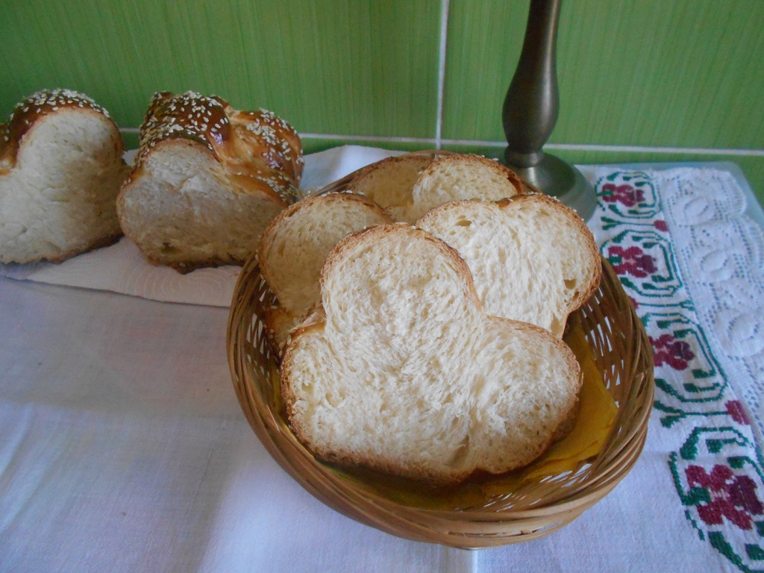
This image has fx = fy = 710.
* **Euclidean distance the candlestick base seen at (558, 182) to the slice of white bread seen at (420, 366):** 235 mm
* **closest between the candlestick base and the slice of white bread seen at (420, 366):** The slice of white bread
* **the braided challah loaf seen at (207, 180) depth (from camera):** 459 mm
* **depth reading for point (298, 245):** 400 mm
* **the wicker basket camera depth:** 354 mm
